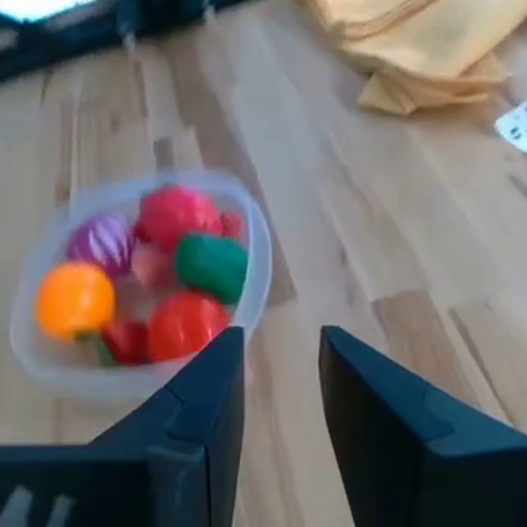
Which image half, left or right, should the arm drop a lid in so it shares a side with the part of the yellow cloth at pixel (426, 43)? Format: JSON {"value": "right"}
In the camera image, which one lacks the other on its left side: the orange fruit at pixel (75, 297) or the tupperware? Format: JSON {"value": "the orange fruit"}
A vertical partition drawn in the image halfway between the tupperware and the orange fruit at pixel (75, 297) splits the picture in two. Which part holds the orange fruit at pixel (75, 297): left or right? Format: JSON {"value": "left"}
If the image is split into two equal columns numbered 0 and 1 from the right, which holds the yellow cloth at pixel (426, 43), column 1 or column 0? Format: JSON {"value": "column 0"}
